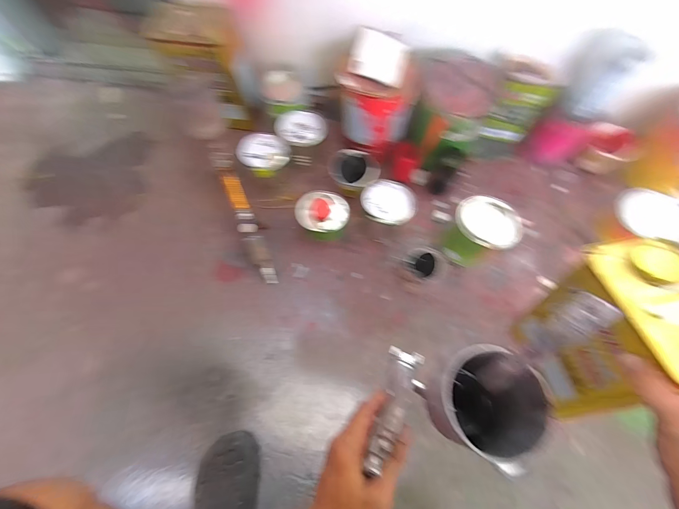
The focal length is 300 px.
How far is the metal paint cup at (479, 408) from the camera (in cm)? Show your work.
Edges: (430, 378), (538, 445)
Real size ≈ 11.7 cm
Size in the image = √((538 - 430)² + (445 - 378)²) = 127 px
Distance = focal length · real size / size in the image = 300 · 11.7 / 127 = 27.6 cm
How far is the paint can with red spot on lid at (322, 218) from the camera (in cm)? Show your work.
Edges: (294, 213), (350, 213)
Real size ≈ 13.2 cm
Size in the image = 350 - 294 = 56 px
Distance = focal length · real size / size in the image = 300 · 13.2 / 56 = 70.7 cm
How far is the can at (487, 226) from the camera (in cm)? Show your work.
Edges: (443, 235), (522, 235)
Real size ≈ 17.2 cm
Size in the image = 522 - 443 = 79 px
Distance = focal length · real size / size in the image = 300 · 17.2 / 79 = 65.3 cm
